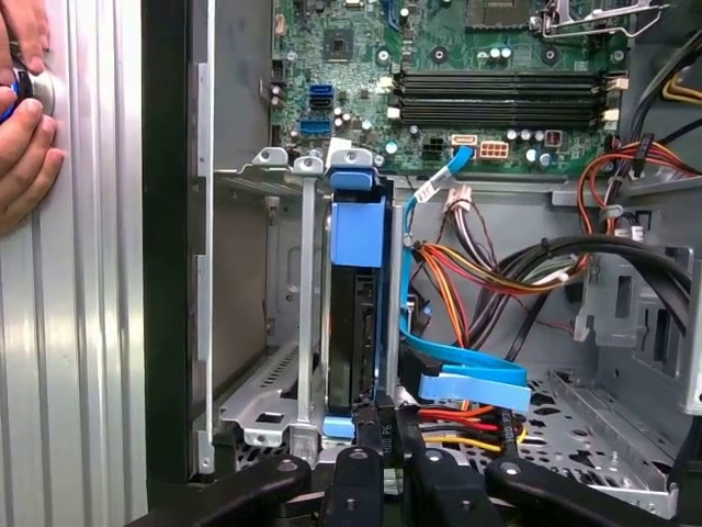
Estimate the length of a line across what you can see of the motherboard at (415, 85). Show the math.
True size ≈ 23.3 cm
Opposite edges: (271, 83), (621, 90)
Apparent size = √((621 - 271)² + (90 - 83)²) = 350 px
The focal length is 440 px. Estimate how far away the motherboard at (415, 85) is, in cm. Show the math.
Depth = focal length × true size / apparent size = 440 × 23.3 / 350 = 29.3 cm
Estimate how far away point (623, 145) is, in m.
0.295
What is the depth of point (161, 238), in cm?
17.2
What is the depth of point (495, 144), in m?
0.291
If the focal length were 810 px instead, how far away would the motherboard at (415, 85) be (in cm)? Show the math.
Depth = focal length × true size / apparent size = 810 × 23.3 / 350 = 53.9 cm
